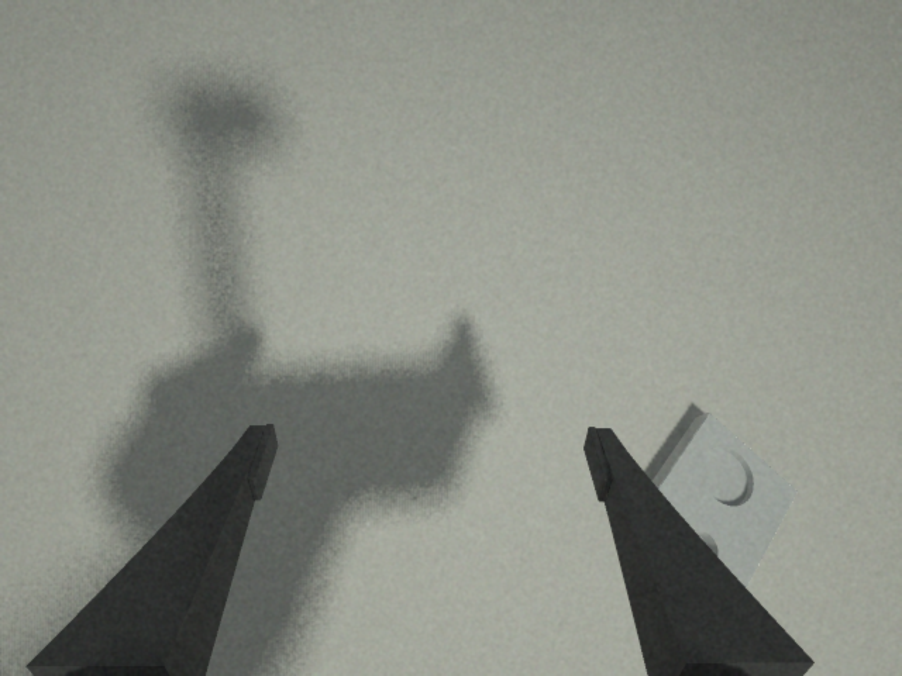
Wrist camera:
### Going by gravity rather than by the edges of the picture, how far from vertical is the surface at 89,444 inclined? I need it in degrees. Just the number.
90

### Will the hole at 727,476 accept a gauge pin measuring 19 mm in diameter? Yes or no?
yes

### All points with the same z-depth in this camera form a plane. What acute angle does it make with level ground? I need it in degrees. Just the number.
26

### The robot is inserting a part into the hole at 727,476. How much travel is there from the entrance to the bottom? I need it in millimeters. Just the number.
4

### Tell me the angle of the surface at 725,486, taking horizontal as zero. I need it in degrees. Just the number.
0

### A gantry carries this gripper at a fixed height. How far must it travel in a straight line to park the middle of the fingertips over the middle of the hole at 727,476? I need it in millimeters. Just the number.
151

